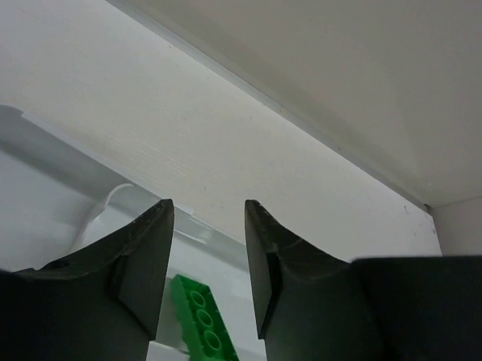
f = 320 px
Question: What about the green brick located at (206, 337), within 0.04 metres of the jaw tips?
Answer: nope

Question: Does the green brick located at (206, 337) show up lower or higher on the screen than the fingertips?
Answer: lower

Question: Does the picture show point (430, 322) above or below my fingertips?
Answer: below

